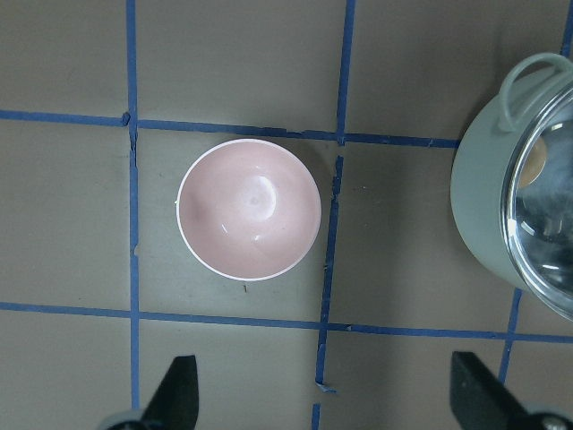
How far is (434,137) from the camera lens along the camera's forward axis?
47.9 centimetres

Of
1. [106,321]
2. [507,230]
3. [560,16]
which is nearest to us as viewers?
[507,230]

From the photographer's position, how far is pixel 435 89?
1.535 ft

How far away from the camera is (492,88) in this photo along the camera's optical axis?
18.40 inches

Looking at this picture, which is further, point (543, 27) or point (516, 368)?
point (516, 368)

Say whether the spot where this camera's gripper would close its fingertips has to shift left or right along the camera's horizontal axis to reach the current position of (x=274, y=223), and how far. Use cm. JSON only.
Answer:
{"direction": "left", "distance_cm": 2.9}

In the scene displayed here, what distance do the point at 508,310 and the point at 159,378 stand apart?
45.4 cm

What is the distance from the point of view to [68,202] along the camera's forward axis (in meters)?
0.49

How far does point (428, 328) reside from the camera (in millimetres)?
527

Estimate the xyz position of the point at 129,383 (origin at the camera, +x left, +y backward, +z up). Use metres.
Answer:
(0.209, -0.544, -0.219)

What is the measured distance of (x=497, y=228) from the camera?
374 mm

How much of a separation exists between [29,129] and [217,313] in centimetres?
30.8

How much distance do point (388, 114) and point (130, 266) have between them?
35.8 centimetres

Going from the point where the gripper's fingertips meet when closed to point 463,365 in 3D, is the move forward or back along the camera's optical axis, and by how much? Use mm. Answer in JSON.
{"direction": "back", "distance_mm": 24}

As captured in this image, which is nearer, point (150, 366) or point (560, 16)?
point (560, 16)

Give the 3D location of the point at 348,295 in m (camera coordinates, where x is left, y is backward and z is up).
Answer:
(-0.075, -0.518, -0.098)

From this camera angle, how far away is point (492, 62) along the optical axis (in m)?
0.46

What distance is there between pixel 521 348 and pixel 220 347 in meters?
0.39

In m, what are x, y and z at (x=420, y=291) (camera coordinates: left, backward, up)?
(-0.164, -0.517, -0.093)

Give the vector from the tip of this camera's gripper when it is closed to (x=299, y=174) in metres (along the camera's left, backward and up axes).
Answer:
(0.001, -0.271, 0.102)

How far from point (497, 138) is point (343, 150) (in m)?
0.16

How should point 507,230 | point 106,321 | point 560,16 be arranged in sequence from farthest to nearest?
1. point 106,321
2. point 560,16
3. point 507,230

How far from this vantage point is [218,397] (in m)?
0.55

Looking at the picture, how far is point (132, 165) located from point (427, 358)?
43.8 centimetres

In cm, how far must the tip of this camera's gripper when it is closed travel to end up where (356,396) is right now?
43.3

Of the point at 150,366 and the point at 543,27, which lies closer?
the point at 543,27

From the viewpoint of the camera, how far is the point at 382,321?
525 millimetres
